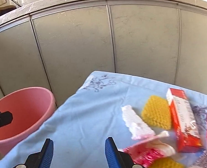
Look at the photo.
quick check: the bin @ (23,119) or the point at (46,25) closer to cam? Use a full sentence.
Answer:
Looking at the bin @ (23,119) and the point at (46,25), the camera sits closer to the bin @ (23,119).
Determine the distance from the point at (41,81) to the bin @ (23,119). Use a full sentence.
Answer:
The distance separating the point at (41,81) and the bin @ (23,119) is roughly 41.7 cm.
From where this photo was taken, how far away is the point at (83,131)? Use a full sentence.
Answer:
Relative to the camera, the point at (83,131) sits at a depth of 24.4 cm.
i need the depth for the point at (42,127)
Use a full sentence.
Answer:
The camera sees the point at (42,127) at a depth of 24.0 cm.
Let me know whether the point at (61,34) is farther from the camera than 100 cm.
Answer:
no
